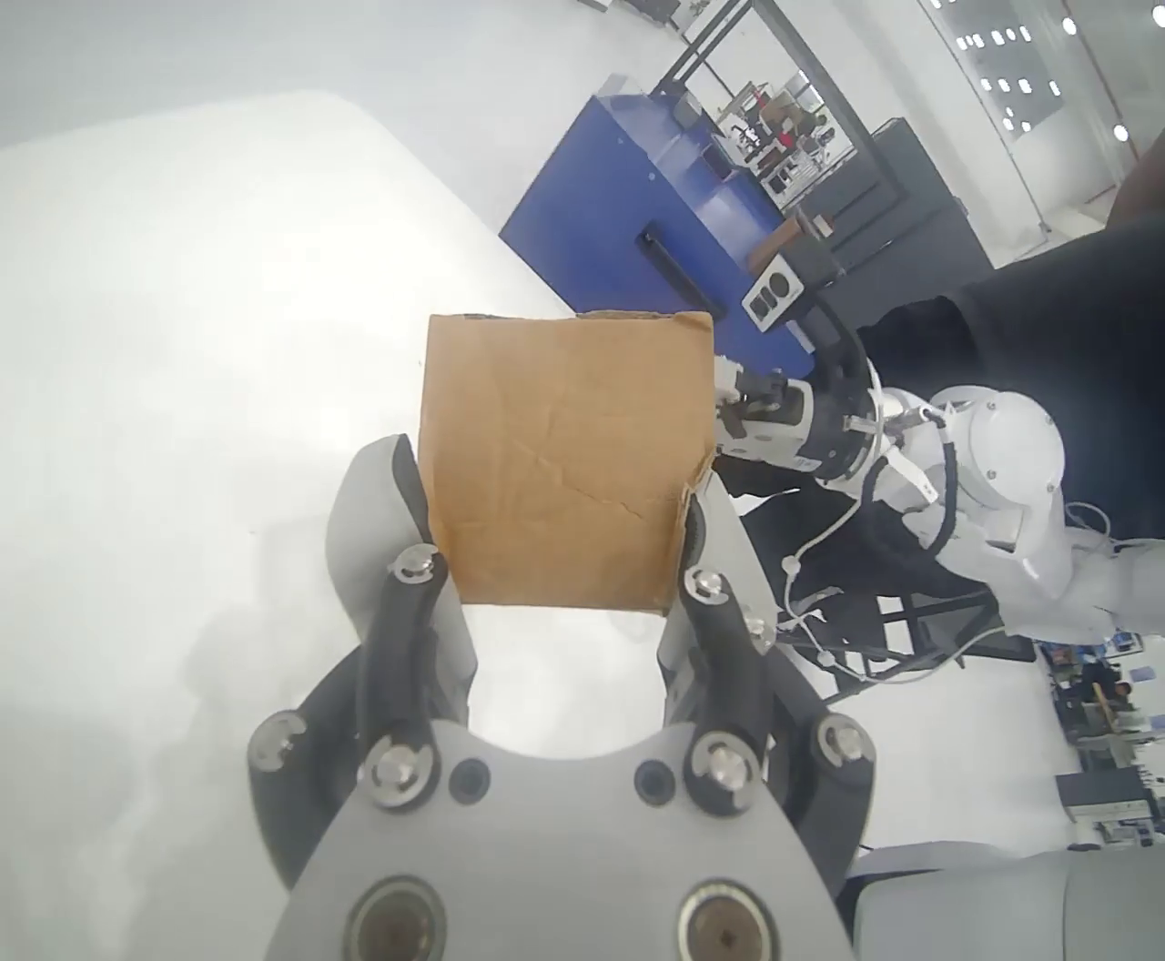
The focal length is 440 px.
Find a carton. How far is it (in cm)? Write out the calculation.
Location: (566, 455)
Opposite edges: (418, 463), (708, 463)
Span in pixels = 708 - 418 = 290 px
Physical span ≈ 7.8 cm
Depth = focal length * physical span / span in pixels = 440 * 7.8 / 290 = 11.8 cm
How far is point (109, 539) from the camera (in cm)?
18.5
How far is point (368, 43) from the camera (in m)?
1.785
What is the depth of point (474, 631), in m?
0.276
